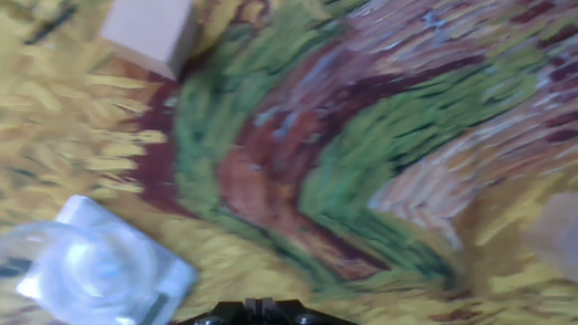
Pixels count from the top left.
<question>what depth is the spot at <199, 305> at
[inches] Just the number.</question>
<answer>17.8</answer>
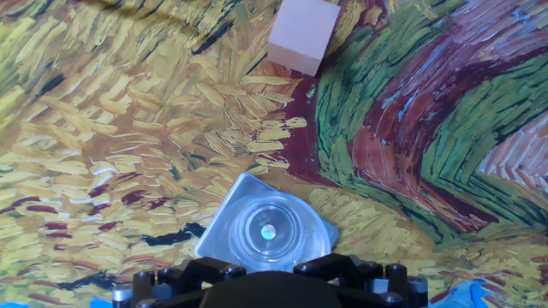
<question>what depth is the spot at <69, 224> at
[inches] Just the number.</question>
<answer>16.9</answer>
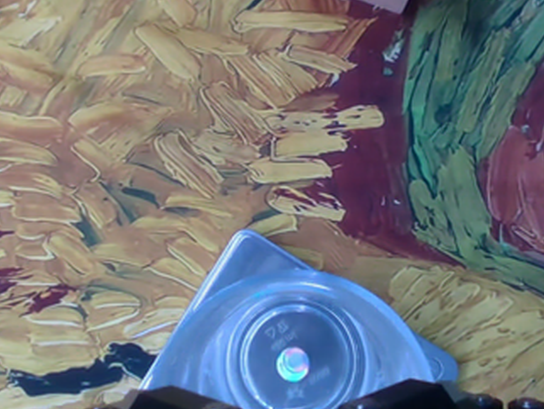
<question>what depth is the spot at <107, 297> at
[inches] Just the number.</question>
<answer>15.3</answer>
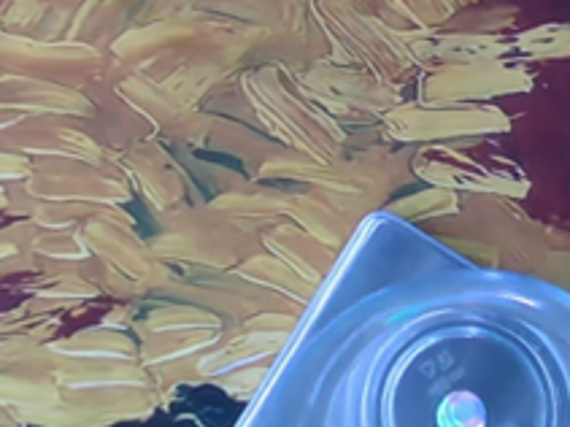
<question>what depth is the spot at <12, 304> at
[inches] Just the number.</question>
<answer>16.7</answer>
